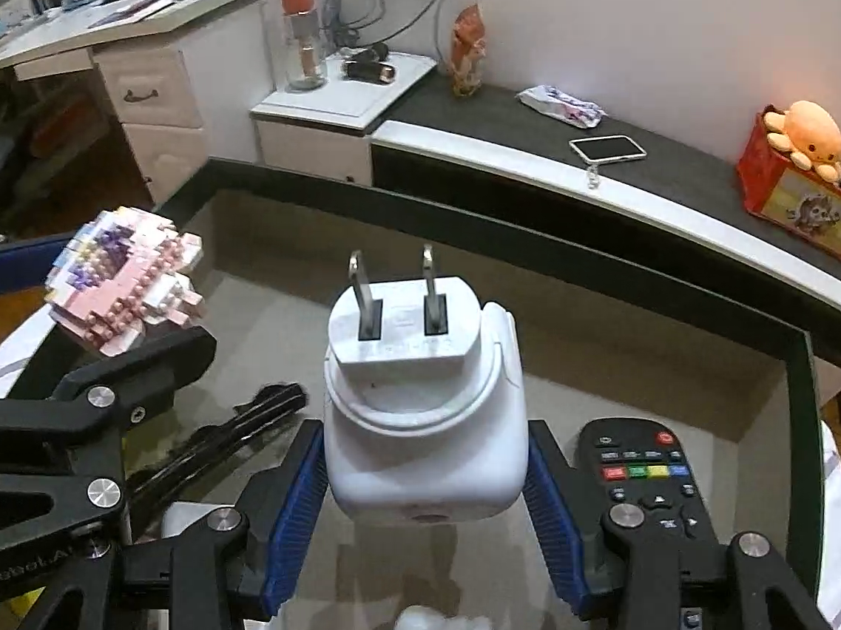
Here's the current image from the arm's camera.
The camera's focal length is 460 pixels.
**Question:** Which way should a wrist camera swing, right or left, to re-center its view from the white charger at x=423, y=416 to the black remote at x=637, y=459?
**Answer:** right

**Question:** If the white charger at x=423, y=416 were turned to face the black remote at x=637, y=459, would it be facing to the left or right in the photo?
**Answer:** right

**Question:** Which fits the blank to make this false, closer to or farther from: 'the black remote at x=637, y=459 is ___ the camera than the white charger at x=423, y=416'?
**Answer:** closer to

